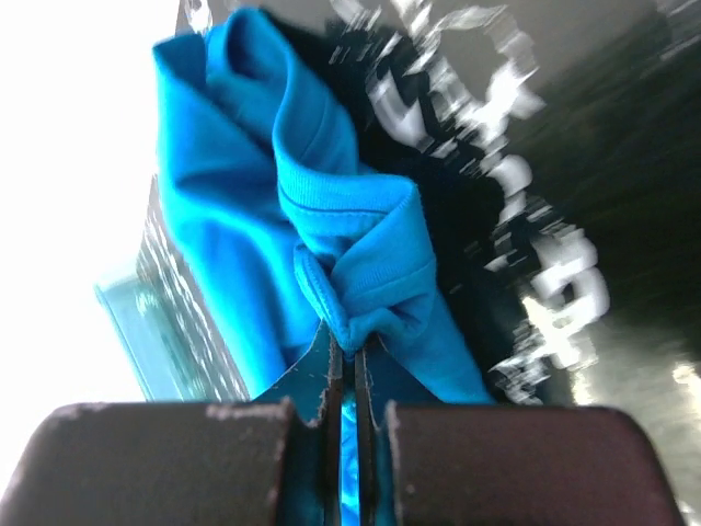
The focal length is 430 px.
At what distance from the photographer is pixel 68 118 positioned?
0.292 meters

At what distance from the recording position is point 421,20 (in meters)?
0.120

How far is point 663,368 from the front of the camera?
0.104 metres

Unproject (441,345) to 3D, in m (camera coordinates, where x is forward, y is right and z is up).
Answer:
(0.143, 0.029, -0.026)

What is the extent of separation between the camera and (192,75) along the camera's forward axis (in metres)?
0.171

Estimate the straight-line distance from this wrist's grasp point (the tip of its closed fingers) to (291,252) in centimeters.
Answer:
3.4

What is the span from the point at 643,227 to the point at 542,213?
0.024 metres

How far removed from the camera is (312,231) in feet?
0.441

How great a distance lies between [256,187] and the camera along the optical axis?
168mm

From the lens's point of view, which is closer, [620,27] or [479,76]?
[620,27]

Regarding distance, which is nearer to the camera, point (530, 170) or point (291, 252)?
point (530, 170)

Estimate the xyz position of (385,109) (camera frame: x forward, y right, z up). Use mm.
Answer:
(144, 10, 53)

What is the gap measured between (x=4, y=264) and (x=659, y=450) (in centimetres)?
60.7

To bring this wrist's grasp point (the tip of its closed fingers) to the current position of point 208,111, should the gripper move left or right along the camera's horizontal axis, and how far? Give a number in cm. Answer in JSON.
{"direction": "left", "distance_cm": 5.4}

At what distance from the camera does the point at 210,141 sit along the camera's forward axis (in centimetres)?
16.4

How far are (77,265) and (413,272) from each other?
650mm

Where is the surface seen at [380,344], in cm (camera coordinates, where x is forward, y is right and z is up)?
(11.2, 0.7, -2.0)

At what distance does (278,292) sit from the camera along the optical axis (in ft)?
0.547

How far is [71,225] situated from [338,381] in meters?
0.496

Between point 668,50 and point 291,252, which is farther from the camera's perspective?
point 291,252

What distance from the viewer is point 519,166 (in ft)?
0.372

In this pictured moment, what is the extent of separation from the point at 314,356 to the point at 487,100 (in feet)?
0.263

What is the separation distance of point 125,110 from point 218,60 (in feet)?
0.616

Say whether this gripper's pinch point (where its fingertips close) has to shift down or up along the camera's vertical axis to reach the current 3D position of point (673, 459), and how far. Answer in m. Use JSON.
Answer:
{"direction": "down", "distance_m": 0.031}

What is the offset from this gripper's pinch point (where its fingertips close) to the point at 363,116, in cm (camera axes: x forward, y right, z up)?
(0.5, 0.5, 7.4)

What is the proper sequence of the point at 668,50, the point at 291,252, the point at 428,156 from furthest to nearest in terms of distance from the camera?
the point at 291,252
the point at 428,156
the point at 668,50

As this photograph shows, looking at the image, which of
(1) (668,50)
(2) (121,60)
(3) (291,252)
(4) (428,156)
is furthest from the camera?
(2) (121,60)
